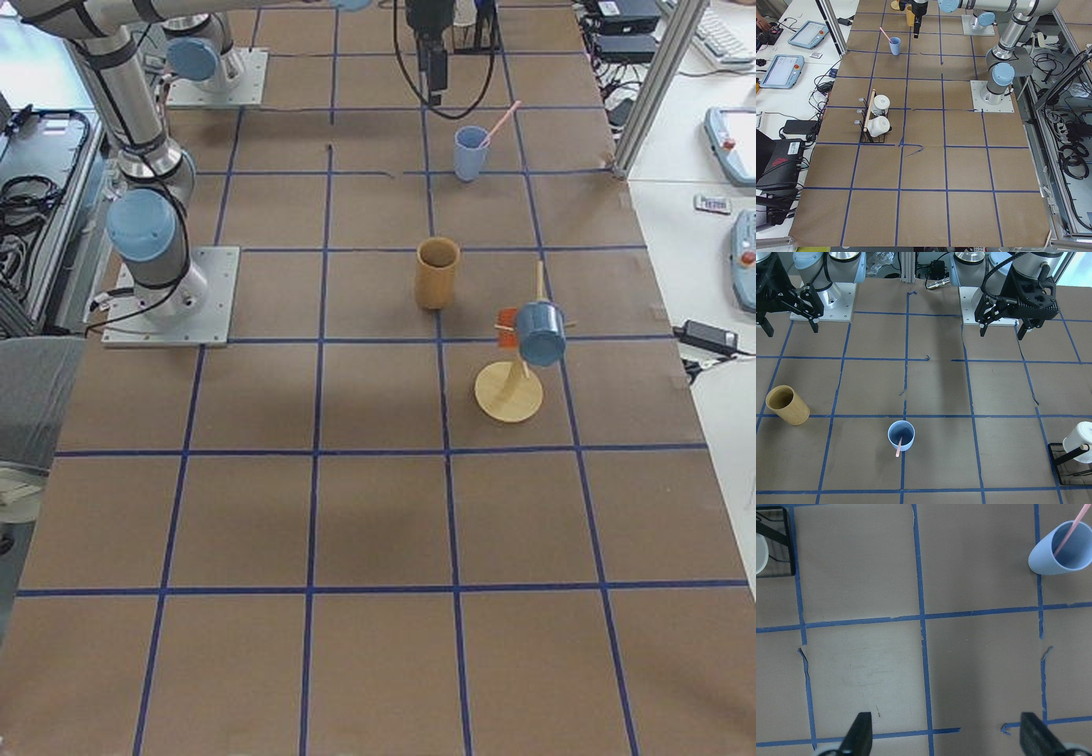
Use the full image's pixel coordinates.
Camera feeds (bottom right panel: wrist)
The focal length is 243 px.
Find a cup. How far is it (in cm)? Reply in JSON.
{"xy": [1060, 551], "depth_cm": 46.4}
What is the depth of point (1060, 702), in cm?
50.7
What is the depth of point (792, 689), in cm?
49.6
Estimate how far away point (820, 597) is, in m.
0.485
